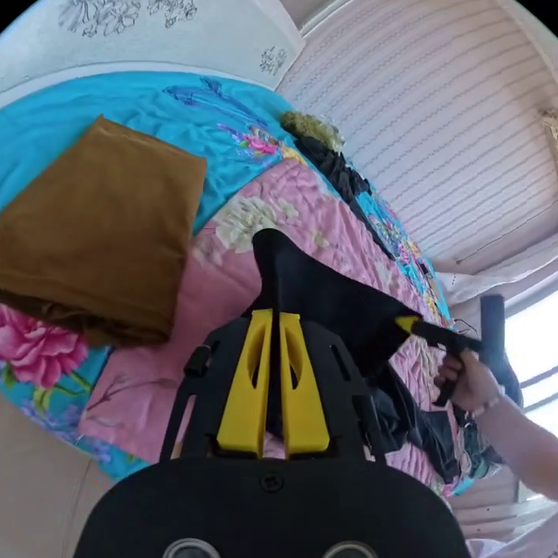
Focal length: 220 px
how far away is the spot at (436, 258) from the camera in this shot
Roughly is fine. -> Approx. 2.18 meters.
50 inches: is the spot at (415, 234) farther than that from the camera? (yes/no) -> Yes.
